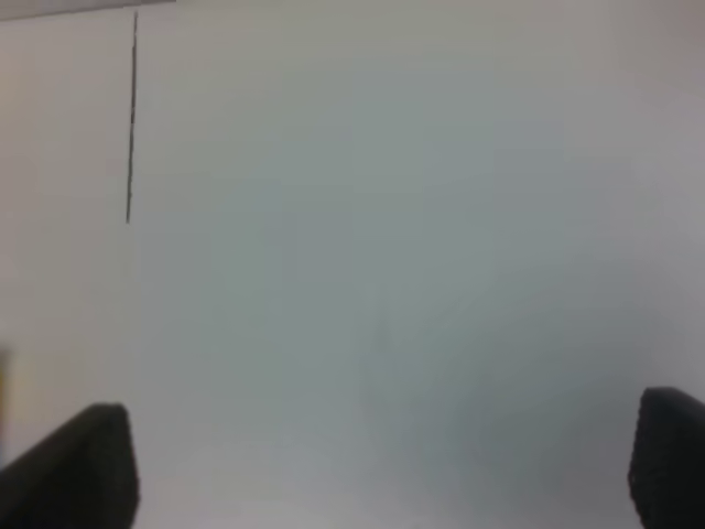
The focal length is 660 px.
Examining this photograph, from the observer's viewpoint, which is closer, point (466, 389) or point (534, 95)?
point (466, 389)

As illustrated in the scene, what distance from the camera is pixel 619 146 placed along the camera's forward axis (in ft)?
1.485

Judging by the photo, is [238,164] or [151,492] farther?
[238,164]

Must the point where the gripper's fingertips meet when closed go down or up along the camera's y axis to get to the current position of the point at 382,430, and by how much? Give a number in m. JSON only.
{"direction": "down", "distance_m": 0.066}

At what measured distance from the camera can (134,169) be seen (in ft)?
1.566

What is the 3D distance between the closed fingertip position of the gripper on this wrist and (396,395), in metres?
0.288

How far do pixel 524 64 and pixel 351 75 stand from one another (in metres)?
0.125

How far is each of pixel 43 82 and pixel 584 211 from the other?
407 millimetres

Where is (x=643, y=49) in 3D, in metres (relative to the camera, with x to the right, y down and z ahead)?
(0.210, -0.157, 0.479)

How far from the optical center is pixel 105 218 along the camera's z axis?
0.462m

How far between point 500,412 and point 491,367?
0.027m

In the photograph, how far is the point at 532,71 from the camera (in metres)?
0.481

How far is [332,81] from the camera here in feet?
1.612

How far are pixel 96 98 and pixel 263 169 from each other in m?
0.145

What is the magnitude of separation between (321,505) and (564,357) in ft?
0.554

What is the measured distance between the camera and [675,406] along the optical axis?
107mm

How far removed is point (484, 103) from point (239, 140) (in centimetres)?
17.7

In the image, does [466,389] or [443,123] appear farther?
[443,123]

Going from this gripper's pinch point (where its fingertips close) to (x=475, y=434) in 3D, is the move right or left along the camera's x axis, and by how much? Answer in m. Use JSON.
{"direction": "right", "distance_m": 0.069}

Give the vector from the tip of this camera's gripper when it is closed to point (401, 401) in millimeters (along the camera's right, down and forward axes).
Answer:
(26, 50, 282)

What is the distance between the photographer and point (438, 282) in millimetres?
427

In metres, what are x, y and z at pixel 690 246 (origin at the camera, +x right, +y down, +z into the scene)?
(0.214, -0.014, 0.422)

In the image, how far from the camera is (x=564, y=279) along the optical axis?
0.421 metres

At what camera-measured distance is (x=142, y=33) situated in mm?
522

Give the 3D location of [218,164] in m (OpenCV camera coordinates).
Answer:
(-0.093, -0.074, 0.472)
